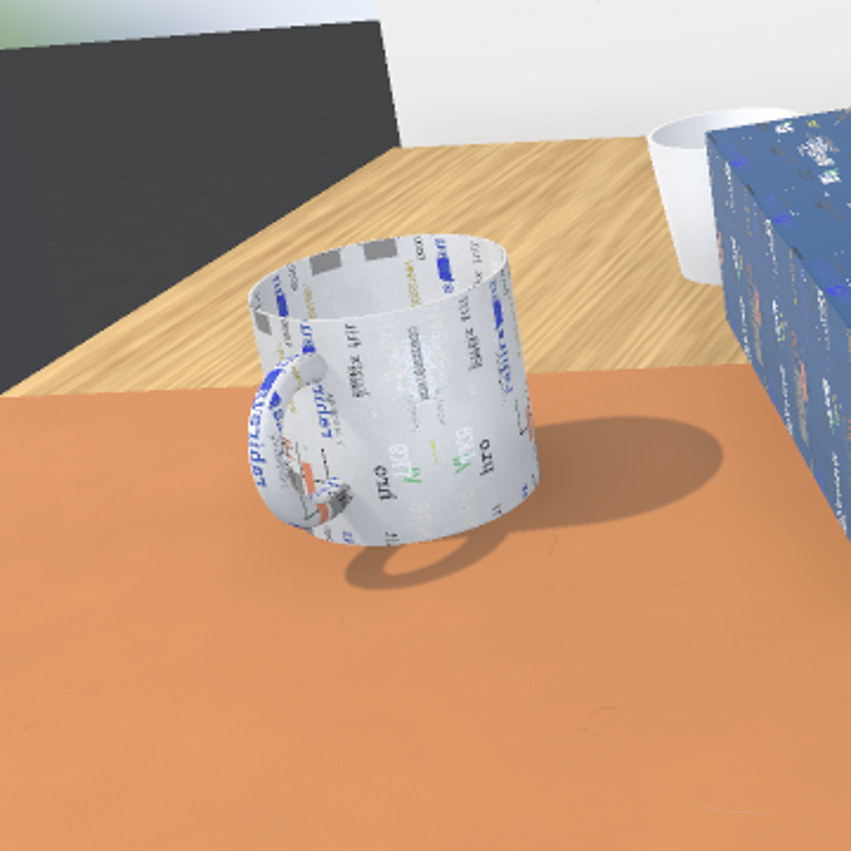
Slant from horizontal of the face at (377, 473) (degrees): 90
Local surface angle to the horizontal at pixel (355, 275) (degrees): 90
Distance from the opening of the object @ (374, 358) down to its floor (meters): 0.070
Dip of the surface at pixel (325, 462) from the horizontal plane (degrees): 90
